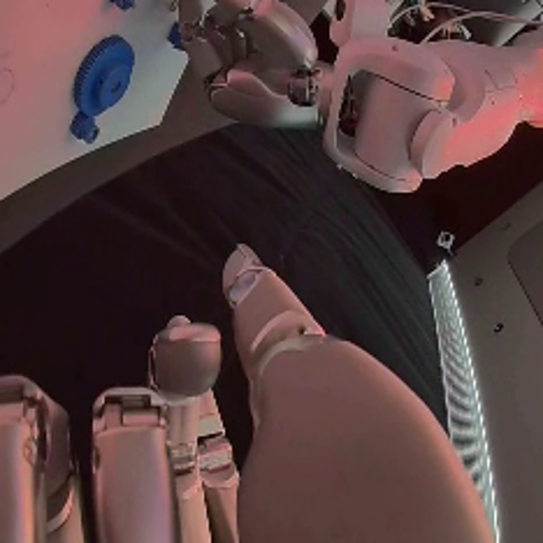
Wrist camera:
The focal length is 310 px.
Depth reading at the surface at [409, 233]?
9.5 feet
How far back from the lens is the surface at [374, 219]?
8.4 feet
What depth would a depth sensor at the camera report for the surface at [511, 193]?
8.2 feet
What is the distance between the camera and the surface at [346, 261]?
5.9 feet
